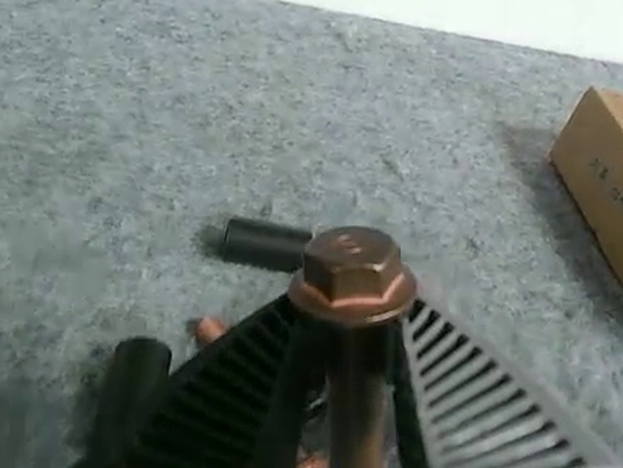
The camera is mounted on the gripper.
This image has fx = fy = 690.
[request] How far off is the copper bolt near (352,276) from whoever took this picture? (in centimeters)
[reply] 11.1
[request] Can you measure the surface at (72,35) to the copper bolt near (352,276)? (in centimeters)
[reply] 30.6
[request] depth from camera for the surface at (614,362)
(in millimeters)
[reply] 287
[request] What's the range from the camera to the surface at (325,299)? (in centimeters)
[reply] 11.4
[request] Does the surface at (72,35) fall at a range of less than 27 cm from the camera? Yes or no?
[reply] No.
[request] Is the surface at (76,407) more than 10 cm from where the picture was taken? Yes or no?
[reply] Yes.
